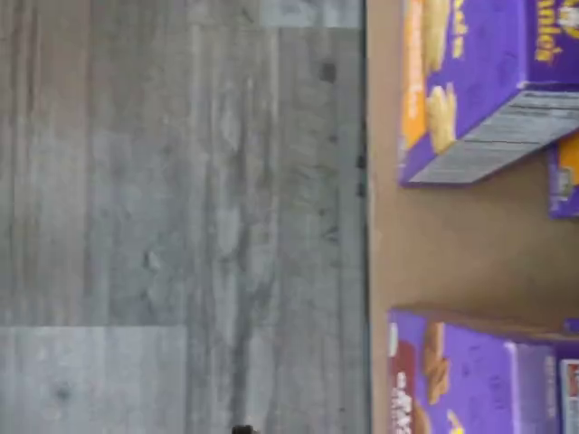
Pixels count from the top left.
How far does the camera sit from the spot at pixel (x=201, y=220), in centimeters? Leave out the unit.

44.6

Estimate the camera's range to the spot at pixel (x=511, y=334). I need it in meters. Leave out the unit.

0.196

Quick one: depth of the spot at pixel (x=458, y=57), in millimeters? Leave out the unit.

248

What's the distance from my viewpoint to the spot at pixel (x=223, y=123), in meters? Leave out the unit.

0.454

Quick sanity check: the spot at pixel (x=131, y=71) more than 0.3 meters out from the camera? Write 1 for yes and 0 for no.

1

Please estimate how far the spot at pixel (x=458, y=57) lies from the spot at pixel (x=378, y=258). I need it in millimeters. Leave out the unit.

165

